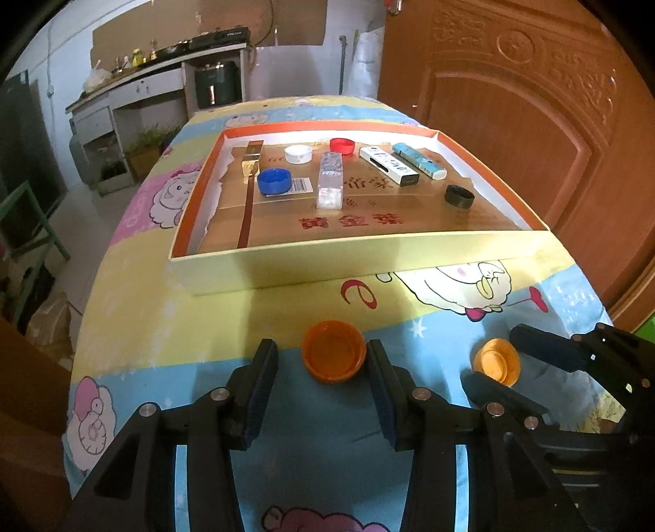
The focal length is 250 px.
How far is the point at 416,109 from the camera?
1.860 ft

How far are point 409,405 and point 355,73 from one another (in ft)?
4.87

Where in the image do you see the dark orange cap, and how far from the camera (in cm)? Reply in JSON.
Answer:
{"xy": [333, 351], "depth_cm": 12.0}

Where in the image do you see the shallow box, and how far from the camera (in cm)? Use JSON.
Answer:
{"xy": [328, 262], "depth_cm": 14.2}

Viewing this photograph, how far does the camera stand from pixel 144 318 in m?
0.13

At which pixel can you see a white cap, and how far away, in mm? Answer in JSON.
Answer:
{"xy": [299, 154], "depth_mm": 244}

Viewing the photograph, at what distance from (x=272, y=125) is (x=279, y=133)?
0.02m

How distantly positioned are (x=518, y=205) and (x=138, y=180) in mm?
1858

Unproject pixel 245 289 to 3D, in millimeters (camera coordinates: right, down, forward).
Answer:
(-48, 6, 148)

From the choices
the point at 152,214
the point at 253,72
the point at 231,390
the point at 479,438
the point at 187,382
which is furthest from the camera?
the point at 253,72

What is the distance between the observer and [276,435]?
99mm

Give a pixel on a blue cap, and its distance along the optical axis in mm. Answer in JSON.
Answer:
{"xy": [274, 181], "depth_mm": 202}

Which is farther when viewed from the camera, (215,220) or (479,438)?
(215,220)

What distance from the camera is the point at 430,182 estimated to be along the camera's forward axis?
244 mm

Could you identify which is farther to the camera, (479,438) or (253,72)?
(253,72)

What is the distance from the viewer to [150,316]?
13.2cm

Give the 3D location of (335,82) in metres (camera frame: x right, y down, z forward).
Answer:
(0.087, -1.477, 1.459)

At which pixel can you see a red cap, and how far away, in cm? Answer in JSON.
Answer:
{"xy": [342, 145], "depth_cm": 26.4}

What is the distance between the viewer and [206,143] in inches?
12.34

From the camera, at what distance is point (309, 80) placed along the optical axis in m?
1.42

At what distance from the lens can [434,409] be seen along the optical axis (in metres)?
0.07

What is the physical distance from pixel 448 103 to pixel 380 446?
0.71m

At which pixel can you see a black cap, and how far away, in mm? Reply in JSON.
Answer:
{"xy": [460, 196], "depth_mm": 208}
